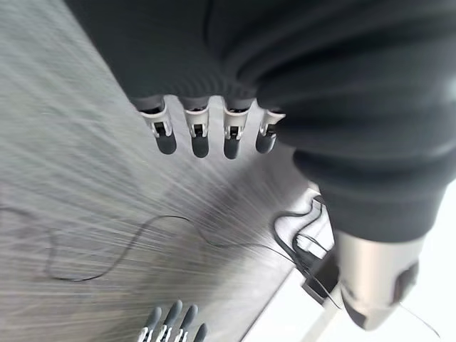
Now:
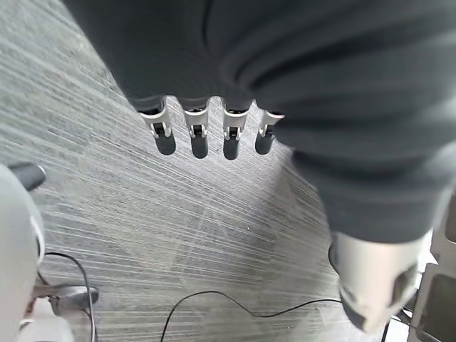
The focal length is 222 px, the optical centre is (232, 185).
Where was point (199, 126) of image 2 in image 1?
on the gripper
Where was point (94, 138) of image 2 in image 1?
hidden
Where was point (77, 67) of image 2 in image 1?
out of view
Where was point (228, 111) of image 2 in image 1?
on the gripper
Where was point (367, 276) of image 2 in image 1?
on the gripper
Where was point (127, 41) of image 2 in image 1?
on the gripper
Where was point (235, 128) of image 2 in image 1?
on the gripper
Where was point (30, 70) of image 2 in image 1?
out of view
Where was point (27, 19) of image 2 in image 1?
out of view
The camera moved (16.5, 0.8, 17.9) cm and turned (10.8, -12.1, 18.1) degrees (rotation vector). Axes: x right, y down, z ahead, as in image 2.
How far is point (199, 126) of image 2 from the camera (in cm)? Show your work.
Same point in image 1: it moves with the camera, so can't triangulate
Estimated depth ≈ 17.8 cm
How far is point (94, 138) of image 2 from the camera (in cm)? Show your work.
Same point in image 1: hidden, so can't triangulate
Estimated depth ≈ 56.7 cm
